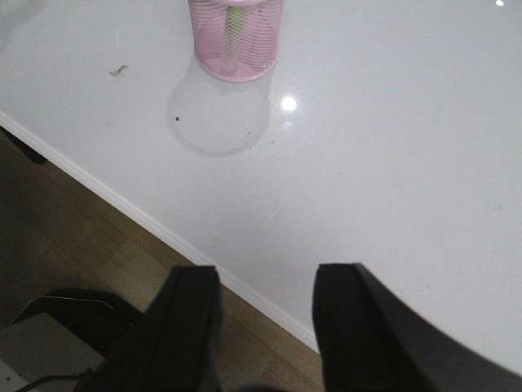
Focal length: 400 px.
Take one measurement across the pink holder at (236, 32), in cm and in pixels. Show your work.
True size ≈ 7.4 cm
Edges: (194, 40), (278, 40)
Size in the image = 278 - 194 = 84 px
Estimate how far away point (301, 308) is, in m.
0.310
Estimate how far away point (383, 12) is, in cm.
41.6
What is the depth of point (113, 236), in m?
1.085
